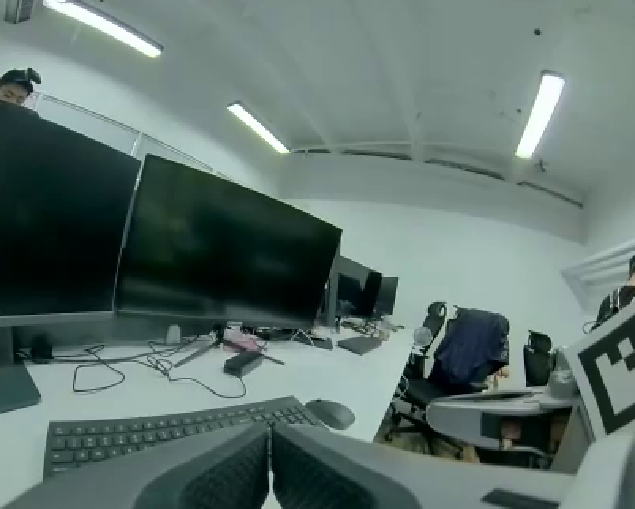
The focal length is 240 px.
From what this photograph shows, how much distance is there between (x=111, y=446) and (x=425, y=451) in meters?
2.119

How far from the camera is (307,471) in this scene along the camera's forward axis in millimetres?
64

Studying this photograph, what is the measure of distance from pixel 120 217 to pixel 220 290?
295 mm

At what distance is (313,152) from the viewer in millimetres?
4597

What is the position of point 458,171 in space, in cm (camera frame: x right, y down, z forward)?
(228.6, -138.7, 376.9)

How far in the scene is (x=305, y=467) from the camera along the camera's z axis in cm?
6.6

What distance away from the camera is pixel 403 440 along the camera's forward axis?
151.4cm

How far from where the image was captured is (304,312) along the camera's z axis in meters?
0.783

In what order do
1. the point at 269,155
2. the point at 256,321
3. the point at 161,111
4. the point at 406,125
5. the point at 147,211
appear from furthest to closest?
1. the point at 269,155
2. the point at 406,125
3. the point at 161,111
4. the point at 256,321
5. the point at 147,211

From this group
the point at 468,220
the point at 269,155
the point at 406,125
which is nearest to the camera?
the point at 406,125

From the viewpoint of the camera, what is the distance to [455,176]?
12.346ft

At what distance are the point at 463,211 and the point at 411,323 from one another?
1.876 m

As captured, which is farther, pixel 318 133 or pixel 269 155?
pixel 269 155

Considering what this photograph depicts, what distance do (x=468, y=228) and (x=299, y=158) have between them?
3.147m

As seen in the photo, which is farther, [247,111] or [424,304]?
[424,304]

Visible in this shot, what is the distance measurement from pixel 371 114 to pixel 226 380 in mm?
3816

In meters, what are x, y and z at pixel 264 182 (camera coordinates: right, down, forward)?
(-0.920, -1.333, 4.311)

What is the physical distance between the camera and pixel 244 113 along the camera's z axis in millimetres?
2671

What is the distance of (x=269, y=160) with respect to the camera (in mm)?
4354

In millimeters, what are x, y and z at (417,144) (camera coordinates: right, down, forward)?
(1499, -1641, 3514)

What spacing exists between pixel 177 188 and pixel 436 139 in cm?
392.9

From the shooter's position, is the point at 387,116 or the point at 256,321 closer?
the point at 256,321

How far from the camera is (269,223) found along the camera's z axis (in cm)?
63.6
